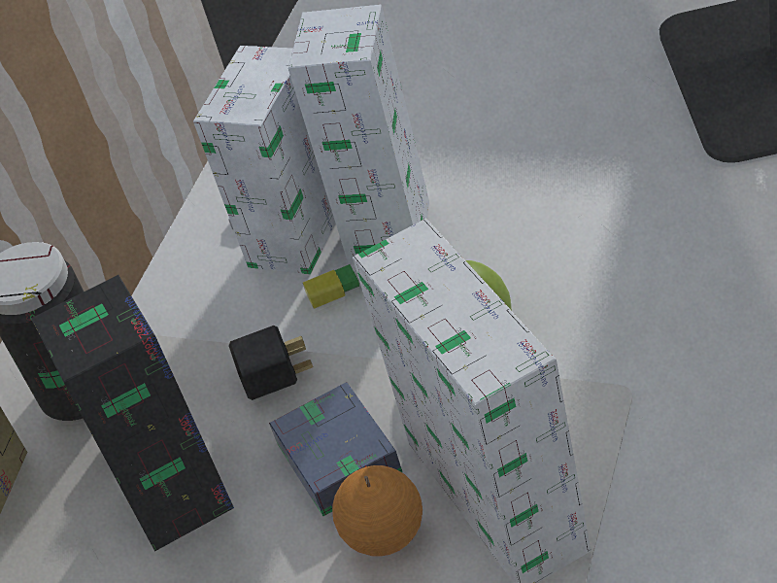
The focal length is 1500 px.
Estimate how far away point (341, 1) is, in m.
1.596
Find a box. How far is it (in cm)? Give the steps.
Position in the image: (331, 443)
Edges: (294, 470), (377, 424)
Size in the image = sqrt((377 - 294)^2 + (470 - 424)^2) = 95 px
Real size: about 7.2 cm
Depth = focal length * real size / size in the image = 1500 * 7.2 / 95 = 113.7 cm
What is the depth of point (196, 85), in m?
2.146
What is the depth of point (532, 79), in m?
1.440
